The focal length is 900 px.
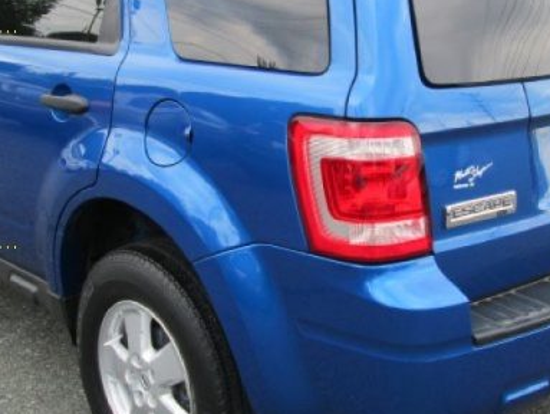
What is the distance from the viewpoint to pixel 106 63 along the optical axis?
2.69 metres

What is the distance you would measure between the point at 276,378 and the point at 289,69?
77cm

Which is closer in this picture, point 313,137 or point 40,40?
point 313,137

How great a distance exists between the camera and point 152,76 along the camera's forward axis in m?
2.52

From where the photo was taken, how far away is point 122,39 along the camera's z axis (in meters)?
2.68

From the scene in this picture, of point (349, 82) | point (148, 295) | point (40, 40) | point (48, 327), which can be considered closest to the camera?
point (349, 82)

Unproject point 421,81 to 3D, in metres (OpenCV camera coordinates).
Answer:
(0.35, -0.30, 2.14)

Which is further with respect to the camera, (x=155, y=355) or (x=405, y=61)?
(x=155, y=355)

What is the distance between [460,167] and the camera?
86.3 inches

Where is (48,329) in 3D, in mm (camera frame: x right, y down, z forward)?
(-975, 527, 3918)

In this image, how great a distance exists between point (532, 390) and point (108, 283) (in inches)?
48.6

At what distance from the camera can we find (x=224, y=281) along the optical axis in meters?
2.31

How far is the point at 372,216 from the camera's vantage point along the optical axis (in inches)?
83.2

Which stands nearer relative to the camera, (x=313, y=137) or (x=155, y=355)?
(x=313, y=137)

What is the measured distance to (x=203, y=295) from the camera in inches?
97.0

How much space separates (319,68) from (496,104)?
18.0 inches

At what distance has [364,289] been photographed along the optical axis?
211 cm

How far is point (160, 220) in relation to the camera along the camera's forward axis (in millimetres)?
2449

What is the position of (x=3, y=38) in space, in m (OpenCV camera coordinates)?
(-0.96, -0.60, 3.19)

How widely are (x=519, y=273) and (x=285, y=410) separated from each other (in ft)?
2.33

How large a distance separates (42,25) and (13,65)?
0.55 ft

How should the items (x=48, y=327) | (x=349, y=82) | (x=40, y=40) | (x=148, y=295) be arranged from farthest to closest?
(x=48, y=327)
(x=40, y=40)
(x=148, y=295)
(x=349, y=82)

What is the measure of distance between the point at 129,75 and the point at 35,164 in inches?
22.9
